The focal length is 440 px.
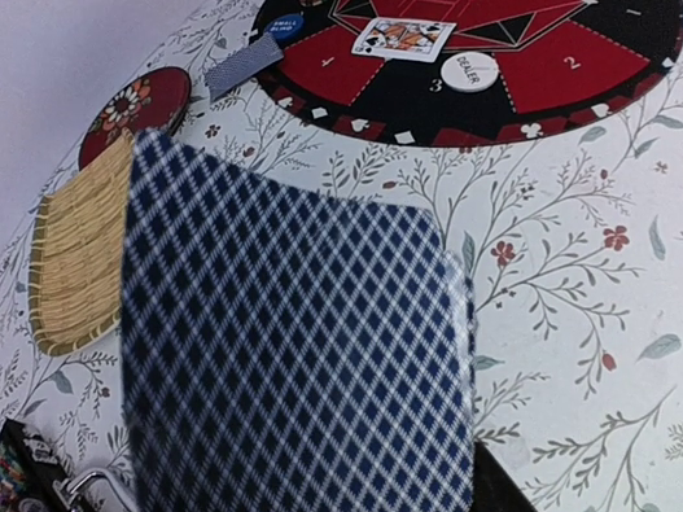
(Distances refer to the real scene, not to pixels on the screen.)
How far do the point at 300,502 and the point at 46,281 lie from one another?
0.391 metres

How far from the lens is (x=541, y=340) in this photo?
0.226m

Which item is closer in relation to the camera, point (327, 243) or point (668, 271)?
point (327, 243)

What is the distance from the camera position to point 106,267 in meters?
0.352

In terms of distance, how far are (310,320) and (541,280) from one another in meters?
0.213

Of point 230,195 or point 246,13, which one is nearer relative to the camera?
point 230,195

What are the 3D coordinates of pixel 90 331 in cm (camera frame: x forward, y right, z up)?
(29.4, -18.9, -5.8)

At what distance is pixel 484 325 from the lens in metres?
0.241

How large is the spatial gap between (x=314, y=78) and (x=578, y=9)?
0.853 ft

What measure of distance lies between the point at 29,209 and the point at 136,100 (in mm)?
199

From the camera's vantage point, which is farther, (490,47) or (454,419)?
(490,47)

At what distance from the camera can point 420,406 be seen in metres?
0.069

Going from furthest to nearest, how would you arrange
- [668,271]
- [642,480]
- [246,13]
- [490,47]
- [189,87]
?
1. [246,13]
2. [189,87]
3. [490,47]
4. [668,271]
5. [642,480]

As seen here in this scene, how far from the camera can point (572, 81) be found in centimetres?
29.2

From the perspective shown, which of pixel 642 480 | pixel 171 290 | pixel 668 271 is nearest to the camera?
pixel 171 290

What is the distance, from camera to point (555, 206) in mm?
256

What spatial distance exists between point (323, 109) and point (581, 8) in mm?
263

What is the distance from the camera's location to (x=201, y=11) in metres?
0.541

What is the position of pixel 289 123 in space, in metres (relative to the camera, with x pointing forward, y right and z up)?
(0.364, -0.045, 0.112)

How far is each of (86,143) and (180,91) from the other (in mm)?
137

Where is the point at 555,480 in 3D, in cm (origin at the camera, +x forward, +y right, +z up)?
(19.1, 10.9, -11.8)

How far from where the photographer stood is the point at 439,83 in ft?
1.081

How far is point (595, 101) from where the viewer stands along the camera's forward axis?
277mm
